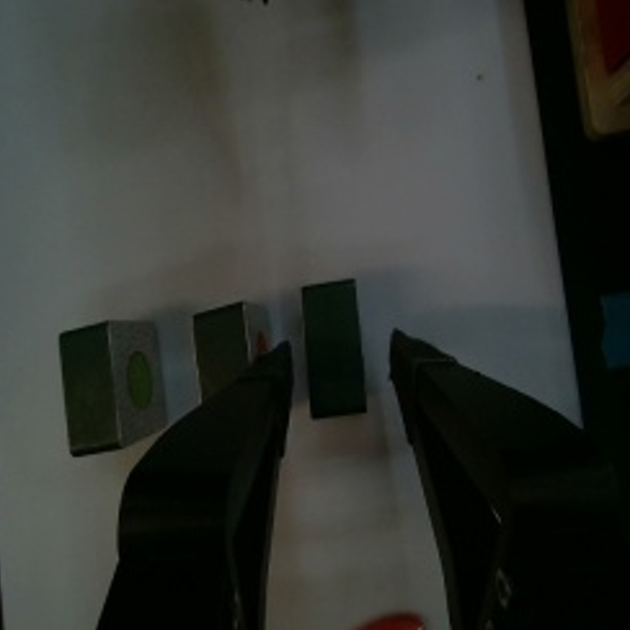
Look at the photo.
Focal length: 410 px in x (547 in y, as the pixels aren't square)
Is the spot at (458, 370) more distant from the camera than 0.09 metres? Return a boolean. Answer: True
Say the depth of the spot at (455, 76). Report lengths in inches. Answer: 6.9
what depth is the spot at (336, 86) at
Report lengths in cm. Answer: 18.1
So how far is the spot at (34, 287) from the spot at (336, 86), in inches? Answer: 6.3
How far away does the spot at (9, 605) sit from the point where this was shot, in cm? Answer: 19.3
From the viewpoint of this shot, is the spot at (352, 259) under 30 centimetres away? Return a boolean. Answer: True
